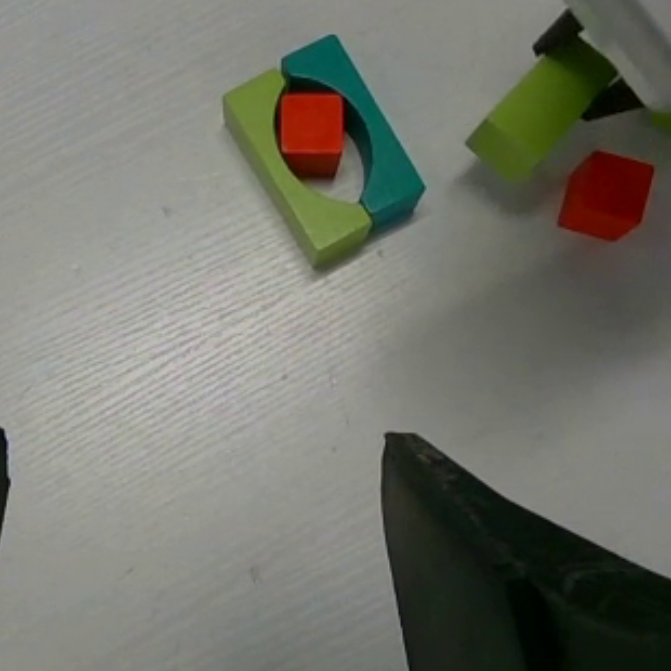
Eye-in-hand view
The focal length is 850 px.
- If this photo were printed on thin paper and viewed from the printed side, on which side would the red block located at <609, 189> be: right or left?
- Right.
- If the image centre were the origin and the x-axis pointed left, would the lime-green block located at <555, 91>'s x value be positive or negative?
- Negative.
